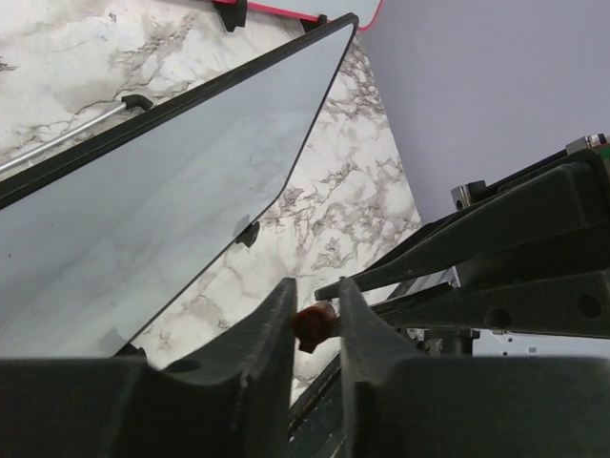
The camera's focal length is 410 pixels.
What's the camera depth reading for the spot at column 513, row 417?
Answer:
about 3.2 cm
Measure how far the spot at column 262, row 278 and the spot at column 548, row 316 are from each other.
Answer:
about 34.4 cm
For this image, determine the depth of the spot at column 548, row 316.
Answer:
about 13.6 cm
depth from camera for the spot at column 294, row 125
Answer:
about 33.2 cm
camera to the spot at column 262, row 278 distance pls
Answer:
about 45.3 cm
For the log: distance between the spot at column 604, row 352 and the spot at column 229, row 46?
Answer:
about 53.4 cm
Nearer to camera: the spot at column 604, row 352, or the spot at column 138, row 154?
Answer:
the spot at column 138, row 154
